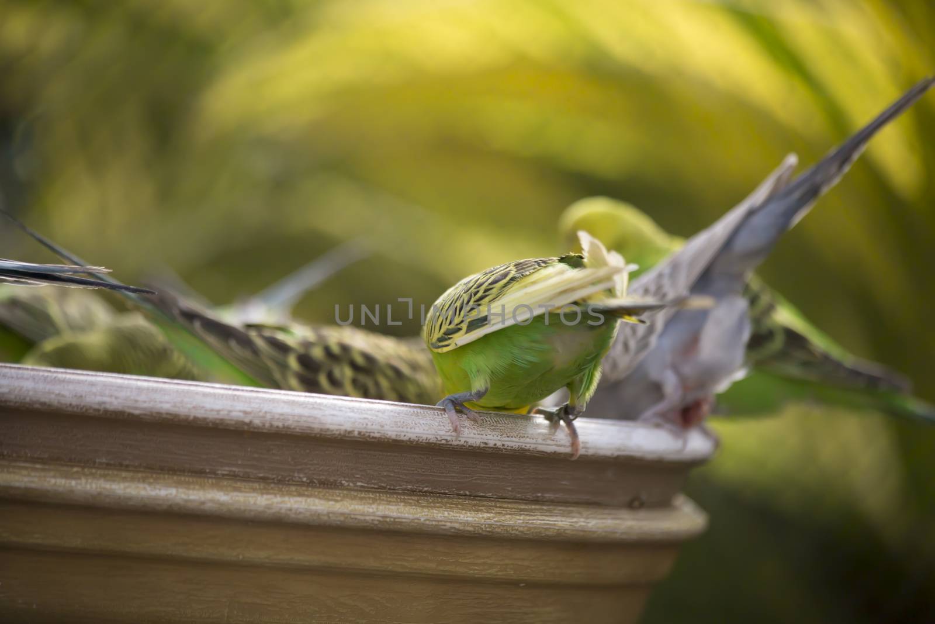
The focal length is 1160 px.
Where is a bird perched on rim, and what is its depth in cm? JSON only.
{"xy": [531, 333], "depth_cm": 40.1}
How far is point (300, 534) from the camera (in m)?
0.379
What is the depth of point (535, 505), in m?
0.400
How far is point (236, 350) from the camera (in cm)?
49.5
